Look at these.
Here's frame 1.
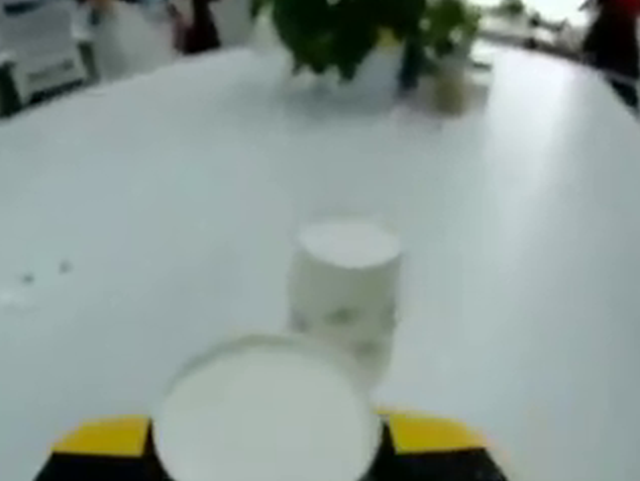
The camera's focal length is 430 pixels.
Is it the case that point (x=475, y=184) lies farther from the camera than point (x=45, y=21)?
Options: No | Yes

No

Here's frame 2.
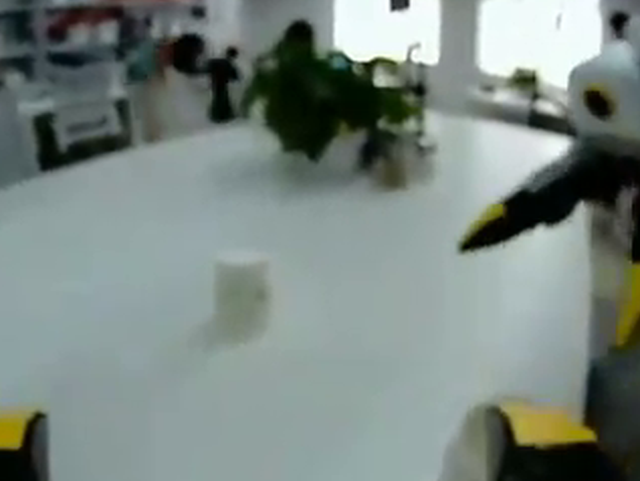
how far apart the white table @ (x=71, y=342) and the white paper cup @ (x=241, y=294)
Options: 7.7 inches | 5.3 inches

7.7 inches

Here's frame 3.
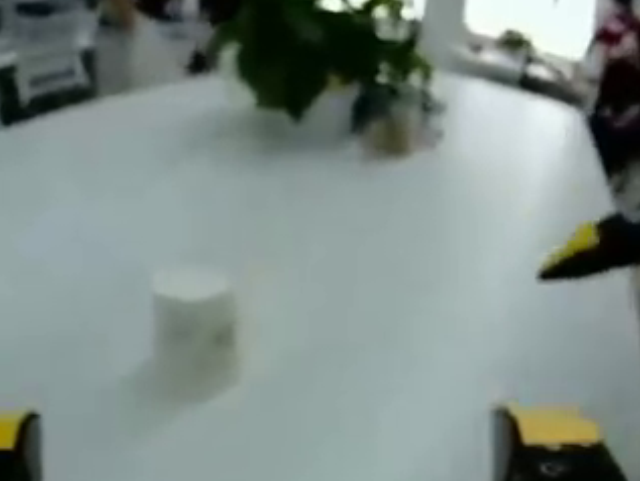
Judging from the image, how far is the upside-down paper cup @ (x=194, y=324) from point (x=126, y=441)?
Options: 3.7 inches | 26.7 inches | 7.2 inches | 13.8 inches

3.7 inches

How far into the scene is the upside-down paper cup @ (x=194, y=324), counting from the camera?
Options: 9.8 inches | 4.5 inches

9.8 inches

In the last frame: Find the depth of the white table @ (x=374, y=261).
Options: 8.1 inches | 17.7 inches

17.7 inches

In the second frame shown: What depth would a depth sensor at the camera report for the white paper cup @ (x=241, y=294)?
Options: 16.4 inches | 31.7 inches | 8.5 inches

16.4 inches

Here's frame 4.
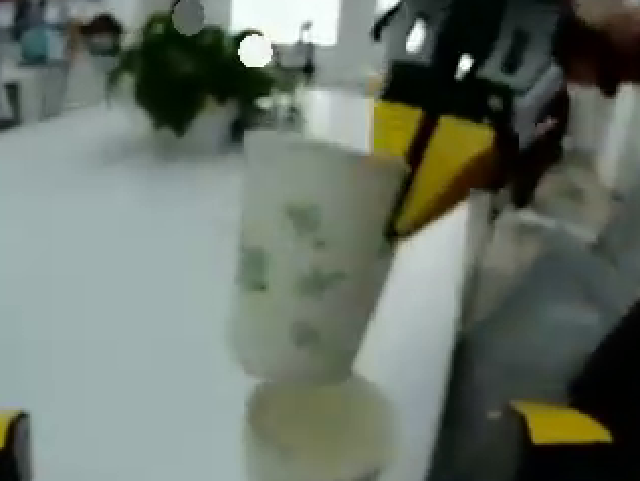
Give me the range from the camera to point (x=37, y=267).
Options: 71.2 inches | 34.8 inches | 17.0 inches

17.0 inches

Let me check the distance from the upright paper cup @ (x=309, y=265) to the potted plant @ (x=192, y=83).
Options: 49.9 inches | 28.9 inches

28.9 inches

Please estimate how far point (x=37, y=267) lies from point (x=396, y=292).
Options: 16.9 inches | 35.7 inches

16.9 inches

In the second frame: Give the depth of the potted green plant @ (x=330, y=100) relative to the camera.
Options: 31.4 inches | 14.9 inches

31.4 inches

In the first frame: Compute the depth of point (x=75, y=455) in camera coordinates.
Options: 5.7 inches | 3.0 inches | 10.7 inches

3.0 inches

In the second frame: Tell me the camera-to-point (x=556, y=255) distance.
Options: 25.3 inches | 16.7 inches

25.3 inches

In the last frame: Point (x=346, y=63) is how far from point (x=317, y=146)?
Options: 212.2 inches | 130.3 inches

212.2 inches

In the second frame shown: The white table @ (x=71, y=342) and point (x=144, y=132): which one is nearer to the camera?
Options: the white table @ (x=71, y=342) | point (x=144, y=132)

the white table @ (x=71, y=342)

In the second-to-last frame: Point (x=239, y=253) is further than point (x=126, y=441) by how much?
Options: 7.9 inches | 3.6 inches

7.9 inches

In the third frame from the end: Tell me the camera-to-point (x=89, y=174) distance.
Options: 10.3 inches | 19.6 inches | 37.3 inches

37.3 inches

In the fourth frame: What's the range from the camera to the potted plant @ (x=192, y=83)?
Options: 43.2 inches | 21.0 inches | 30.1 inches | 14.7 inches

30.1 inches

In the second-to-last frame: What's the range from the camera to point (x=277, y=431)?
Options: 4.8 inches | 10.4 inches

10.4 inches

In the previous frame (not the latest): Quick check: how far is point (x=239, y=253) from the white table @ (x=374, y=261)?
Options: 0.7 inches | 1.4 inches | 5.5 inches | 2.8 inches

5.5 inches

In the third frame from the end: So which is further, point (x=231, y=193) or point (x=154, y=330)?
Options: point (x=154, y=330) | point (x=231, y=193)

point (x=231, y=193)

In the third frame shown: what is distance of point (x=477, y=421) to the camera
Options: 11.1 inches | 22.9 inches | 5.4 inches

11.1 inches

